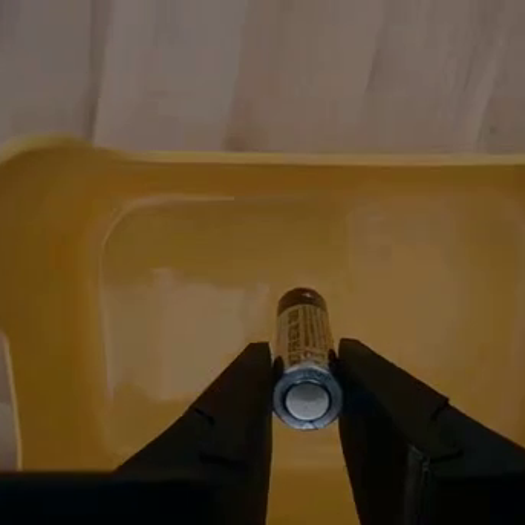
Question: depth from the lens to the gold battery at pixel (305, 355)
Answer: 9.6 centimeters.

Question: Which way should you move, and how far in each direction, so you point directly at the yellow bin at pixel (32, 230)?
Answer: Left 7.3 centimeters, then up 2.0 centimeters.

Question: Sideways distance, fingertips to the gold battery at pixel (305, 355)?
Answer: Right 0.1 centimeters.

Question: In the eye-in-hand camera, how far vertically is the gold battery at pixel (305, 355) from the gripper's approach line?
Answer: Up 0.9 centimeters.

